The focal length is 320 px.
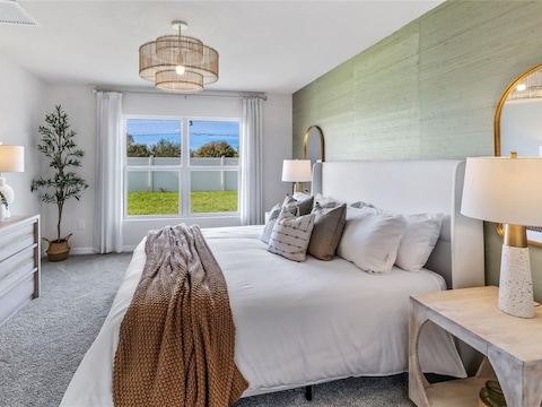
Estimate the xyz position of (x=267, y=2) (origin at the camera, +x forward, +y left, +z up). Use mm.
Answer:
(2362, 37, 1491)

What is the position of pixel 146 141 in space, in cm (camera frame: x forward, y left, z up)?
(489, 199, 98)

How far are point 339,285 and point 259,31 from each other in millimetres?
2288

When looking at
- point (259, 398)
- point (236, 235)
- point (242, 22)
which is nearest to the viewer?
point (259, 398)

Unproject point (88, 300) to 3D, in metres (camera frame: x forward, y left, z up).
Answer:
(2.96, 1.78, -0.94)

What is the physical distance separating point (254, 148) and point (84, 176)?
262cm

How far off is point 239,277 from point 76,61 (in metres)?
3.30

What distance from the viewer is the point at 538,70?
5.99 feet

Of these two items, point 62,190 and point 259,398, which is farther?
point 62,190

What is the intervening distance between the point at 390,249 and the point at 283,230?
75 centimetres

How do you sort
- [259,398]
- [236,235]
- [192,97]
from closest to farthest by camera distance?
[259,398] → [236,235] → [192,97]

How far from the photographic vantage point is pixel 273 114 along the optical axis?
5.28 meters

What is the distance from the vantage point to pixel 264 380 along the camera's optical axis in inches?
63.1

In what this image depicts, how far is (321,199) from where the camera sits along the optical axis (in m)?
3.37

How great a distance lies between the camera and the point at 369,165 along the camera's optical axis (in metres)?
3.09

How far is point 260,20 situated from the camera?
2636 millimetres

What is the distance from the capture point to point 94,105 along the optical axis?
4.47 meters

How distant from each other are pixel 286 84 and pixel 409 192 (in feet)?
9.22

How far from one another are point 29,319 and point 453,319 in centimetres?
310

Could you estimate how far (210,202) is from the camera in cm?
524

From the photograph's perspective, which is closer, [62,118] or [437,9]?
[437,9]

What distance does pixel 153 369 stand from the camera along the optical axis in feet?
4.50

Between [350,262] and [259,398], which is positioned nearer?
[259,398]
